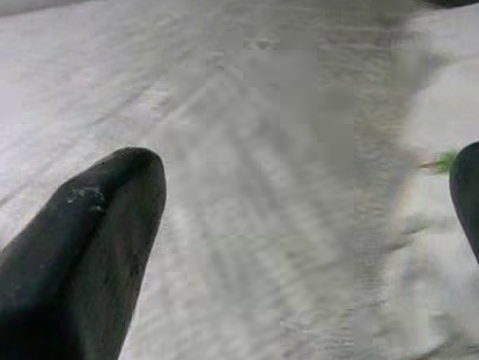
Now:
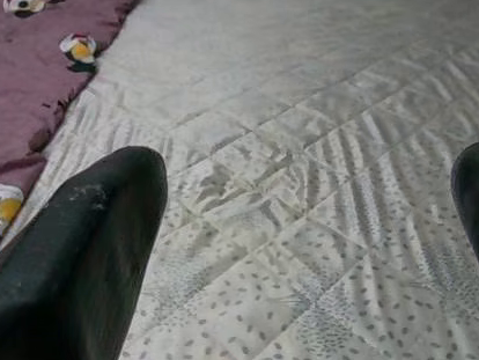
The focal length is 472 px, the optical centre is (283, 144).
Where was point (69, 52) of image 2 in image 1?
out of view
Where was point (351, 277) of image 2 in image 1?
hidden
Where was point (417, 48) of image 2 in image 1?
[201, 52]
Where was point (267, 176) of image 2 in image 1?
hidden
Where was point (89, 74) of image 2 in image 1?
out of view
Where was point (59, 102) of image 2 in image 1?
out of view
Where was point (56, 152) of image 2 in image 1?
out of view
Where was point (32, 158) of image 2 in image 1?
out of view
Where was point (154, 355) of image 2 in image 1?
out of view
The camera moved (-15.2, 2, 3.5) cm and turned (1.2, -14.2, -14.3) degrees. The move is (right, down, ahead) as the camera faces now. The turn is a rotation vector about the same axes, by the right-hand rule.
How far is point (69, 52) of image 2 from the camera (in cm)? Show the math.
In image 1: out of view, so can't triangulate
Estimated depth: about 89.1 cm
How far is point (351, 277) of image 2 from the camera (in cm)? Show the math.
In image 1: hidden, so can't triangulate
Estimated depth: about 50.2 cm
